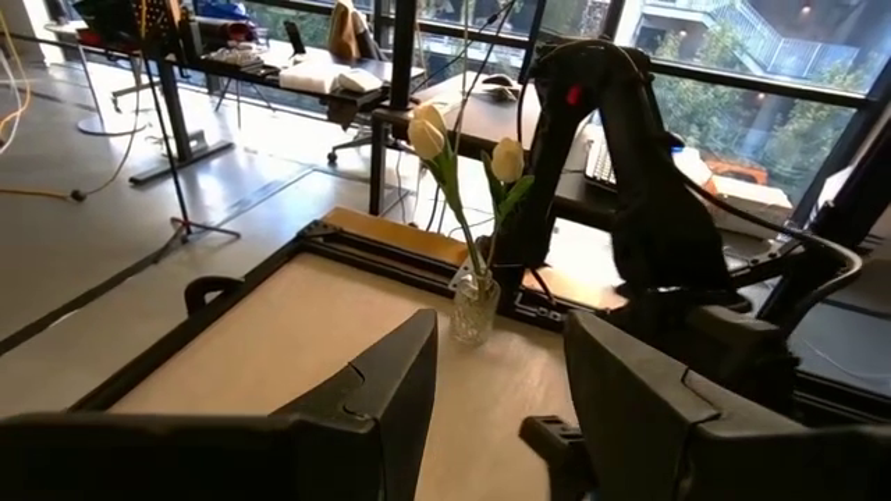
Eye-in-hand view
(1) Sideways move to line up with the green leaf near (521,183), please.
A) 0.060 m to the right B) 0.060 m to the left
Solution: A
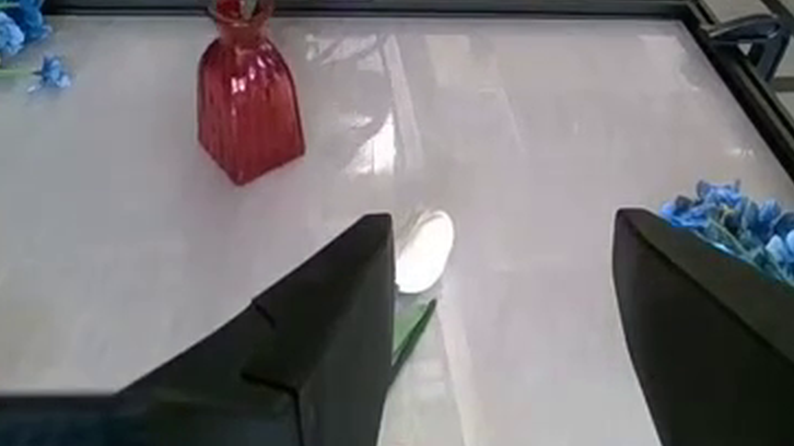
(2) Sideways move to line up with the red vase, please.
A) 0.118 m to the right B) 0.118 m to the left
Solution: B
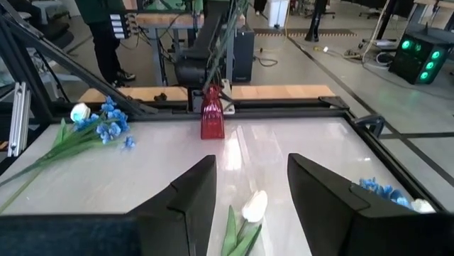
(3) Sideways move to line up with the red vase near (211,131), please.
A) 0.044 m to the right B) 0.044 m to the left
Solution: B
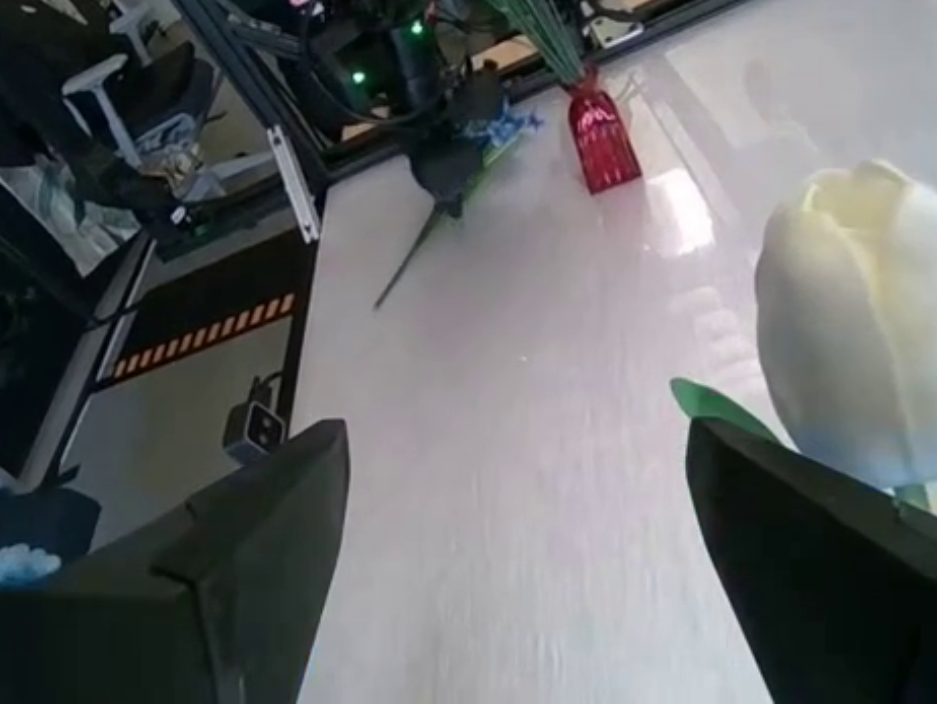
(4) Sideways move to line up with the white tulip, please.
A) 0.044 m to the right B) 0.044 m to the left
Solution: A
